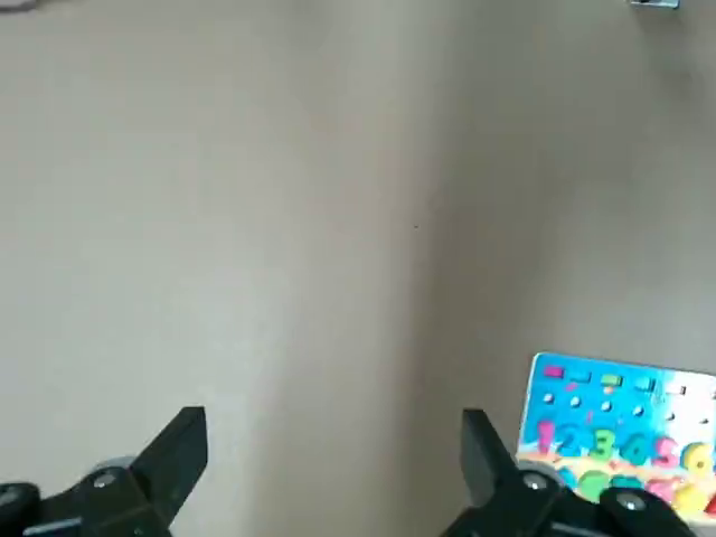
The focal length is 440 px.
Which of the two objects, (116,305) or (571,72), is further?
(116,305)

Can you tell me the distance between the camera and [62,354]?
0.53m

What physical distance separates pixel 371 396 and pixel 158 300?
11.19 inches

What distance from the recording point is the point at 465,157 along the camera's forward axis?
19.87 inches

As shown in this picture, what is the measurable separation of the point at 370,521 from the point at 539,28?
2.036ft

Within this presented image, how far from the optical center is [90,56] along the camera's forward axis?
50.7 centimetres

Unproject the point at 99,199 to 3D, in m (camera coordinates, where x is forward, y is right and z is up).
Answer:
(0.518, -0.314, 0.090)

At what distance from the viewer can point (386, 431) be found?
0.53 m

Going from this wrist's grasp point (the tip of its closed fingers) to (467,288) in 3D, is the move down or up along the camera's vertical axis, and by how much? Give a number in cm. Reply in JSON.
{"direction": "up", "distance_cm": 3.5}

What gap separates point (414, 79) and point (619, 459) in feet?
1.69

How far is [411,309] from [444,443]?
17.0 centimetres

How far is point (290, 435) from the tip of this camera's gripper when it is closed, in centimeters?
40.9

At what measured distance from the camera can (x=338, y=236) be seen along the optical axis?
0.52 m

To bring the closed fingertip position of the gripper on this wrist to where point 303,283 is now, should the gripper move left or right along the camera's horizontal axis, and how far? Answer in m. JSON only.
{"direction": "left", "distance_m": 0.059}

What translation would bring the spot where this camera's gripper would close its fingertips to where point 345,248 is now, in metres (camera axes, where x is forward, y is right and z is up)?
(0.360, -0.009, 0.081)

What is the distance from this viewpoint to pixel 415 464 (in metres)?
0.53

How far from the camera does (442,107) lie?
1.646ft

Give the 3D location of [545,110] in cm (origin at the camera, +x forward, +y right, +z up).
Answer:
(49.9, 21.4, 19.0)

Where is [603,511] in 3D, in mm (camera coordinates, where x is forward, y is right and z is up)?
(90, 51, -50)

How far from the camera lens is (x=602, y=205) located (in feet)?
1.65

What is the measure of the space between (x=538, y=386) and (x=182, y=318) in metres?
0.44

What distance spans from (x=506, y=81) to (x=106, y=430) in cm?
64.1

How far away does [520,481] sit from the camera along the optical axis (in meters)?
0.10
